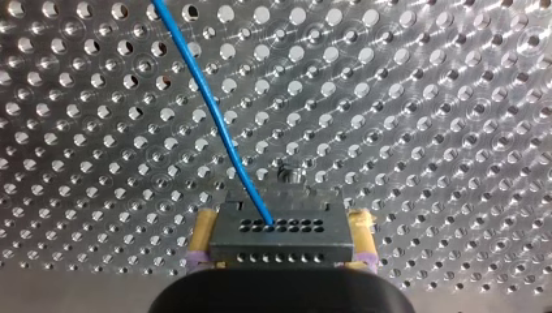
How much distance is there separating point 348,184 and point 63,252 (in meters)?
0.23

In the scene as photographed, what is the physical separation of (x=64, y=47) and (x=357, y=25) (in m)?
0.18

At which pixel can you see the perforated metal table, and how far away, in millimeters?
(422,131), 254 millimeters

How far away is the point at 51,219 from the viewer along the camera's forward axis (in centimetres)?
30.1

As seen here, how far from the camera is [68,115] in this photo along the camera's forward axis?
0.854 feet

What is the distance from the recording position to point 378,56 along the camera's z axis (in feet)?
0.77

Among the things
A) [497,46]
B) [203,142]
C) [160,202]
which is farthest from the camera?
[160,202]

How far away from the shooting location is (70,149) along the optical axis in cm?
27.3

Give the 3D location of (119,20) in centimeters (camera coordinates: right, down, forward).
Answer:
(-9.2, -8.5, 22.9)

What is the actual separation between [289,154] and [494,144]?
0.13 metres

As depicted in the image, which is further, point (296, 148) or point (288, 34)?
point (296, 148)

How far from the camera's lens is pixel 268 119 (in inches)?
10.03

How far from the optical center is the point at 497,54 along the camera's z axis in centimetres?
22.9

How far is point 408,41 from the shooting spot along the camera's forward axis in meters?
0.23

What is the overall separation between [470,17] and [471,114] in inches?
2.30

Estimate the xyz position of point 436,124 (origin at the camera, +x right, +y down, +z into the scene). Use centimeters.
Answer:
(10.2, -2.7, 25.1)

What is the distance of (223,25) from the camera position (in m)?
0.23

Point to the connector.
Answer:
(280, 247)

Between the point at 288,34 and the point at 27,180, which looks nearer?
the point at 288,34
